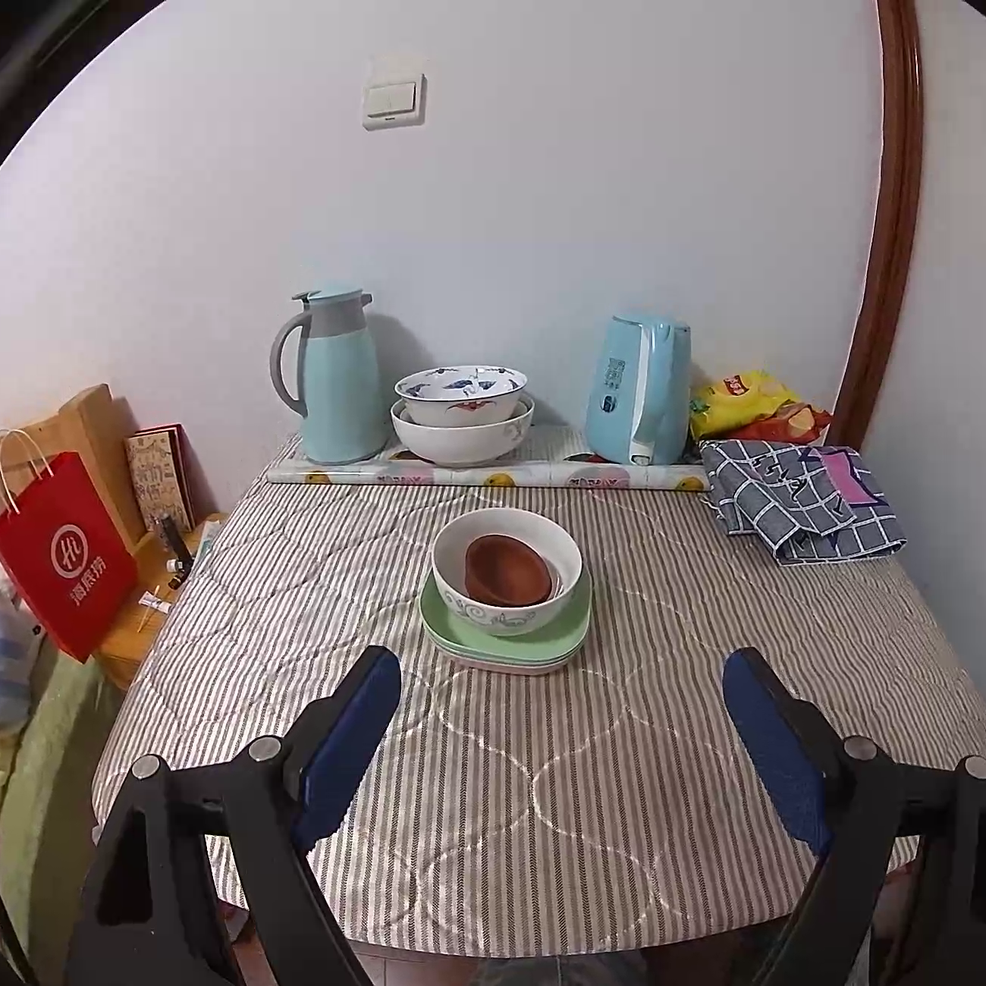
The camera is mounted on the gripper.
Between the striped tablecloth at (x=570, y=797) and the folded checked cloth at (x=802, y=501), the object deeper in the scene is the folded checked cloth.
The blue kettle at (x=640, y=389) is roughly 13.3 cm across.
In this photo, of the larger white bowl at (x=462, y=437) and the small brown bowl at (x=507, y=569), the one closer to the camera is the small brown bowl.
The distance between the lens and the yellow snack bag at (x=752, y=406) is 63.8 cm.
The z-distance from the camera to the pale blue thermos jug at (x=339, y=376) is 54.2 cm.
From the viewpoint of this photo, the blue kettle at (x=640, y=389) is 56.4 cm away.
